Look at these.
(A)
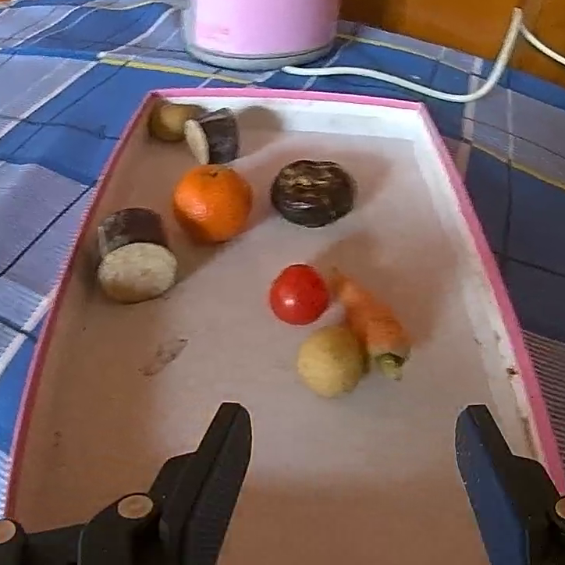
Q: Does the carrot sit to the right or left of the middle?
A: Right.
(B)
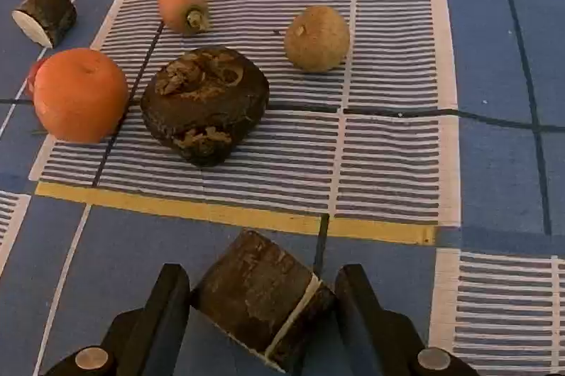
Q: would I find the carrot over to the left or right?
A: Left.
